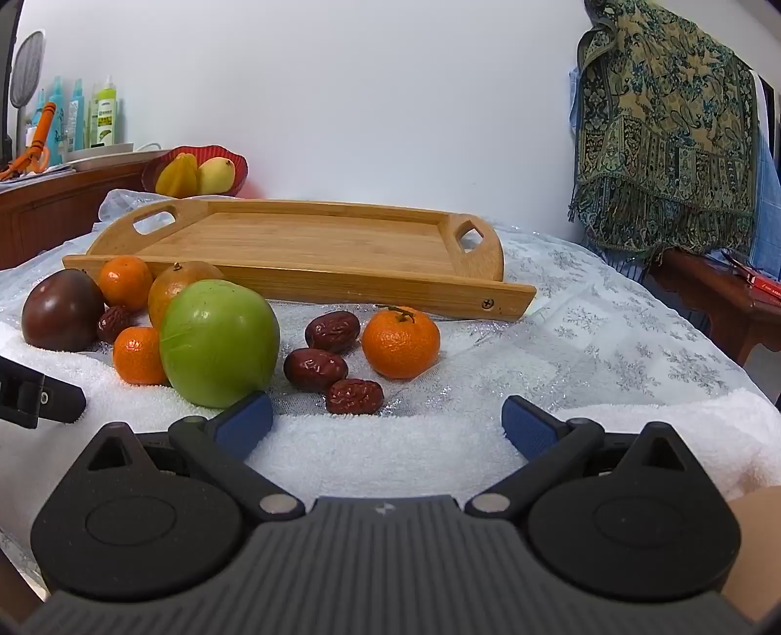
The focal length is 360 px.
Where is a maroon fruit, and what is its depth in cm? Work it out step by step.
Pixel: (348, 395)
Edges: (326, 396), (383, 396)
Size in the image = 383 - 326 = 57 px
True size ≈ 2.5 cm
Depth = focal length × true size / size in the image = 360 × 2.5 / 57 = 15.8 cm
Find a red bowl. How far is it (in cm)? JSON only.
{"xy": [213, 151], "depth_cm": 67.6}
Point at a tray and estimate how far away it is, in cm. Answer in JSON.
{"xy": [286, 250], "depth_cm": 31.5}
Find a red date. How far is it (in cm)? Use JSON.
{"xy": [332, 331], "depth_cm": 19.2}
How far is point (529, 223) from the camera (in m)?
0.77
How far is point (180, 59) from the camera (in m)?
0.62
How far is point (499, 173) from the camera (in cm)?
73.2
